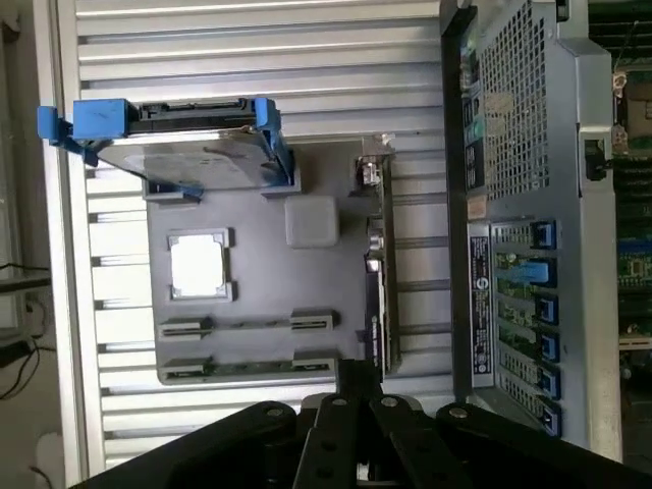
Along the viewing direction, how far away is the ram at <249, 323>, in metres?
The ram at <249, 323> sits about 0.354 m away.
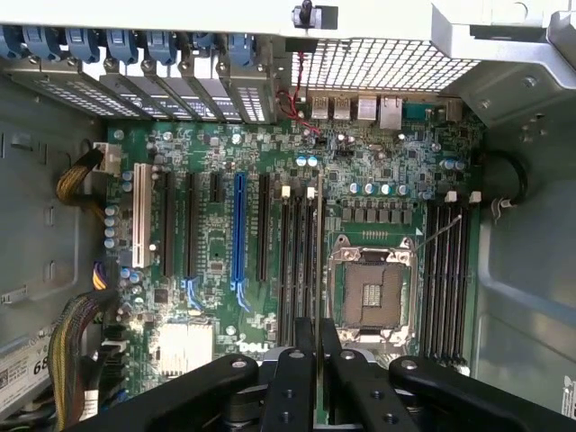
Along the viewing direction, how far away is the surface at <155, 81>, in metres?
The surface at <155, 81> sits about 0.202 m away.
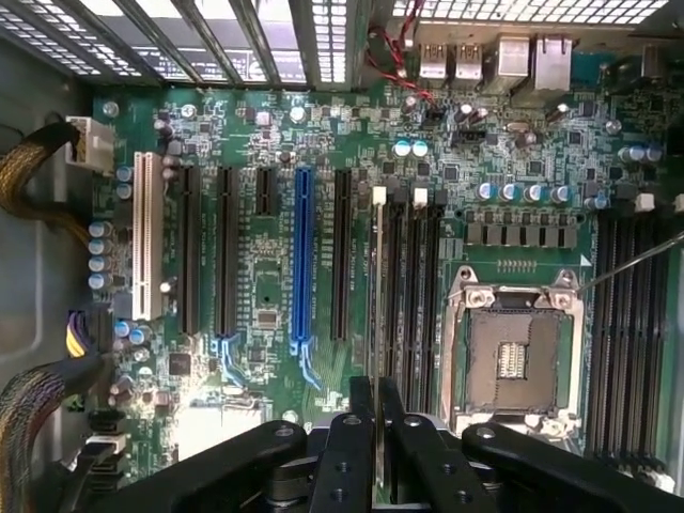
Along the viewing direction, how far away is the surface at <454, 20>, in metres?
The surface at <454, 20> sits about 0.187 m away.
